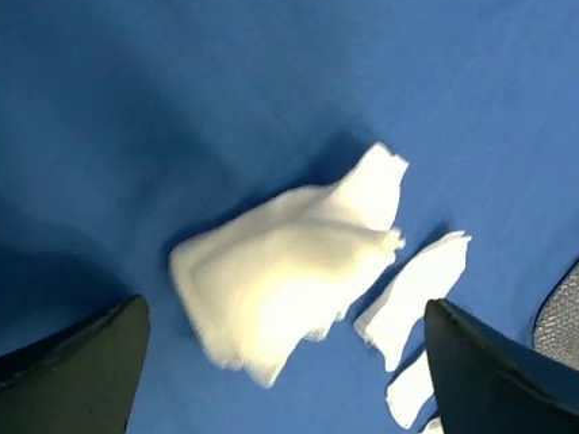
is the camera less than 8 centimeters away from the surface at (256, 280)
Answer yes or no.
No
Calculate the distance from the surface at (256, 280) to the surface at (160, 426). Report lengths in cm.
Approx. 6.7 centimeters
Which is nearer to us in this shot, the surface at (172, 16) or the surface at (482, 157)?
The surface at (172, 16)
Give me the depth of the surface at (379, 292). Report lengths in cm.
Approx. 23.0 centimeters
Depth check: is the surface at (544, 252) in front of the surface at (160, 426) from the camera's point of view? Answer yes or no.
No
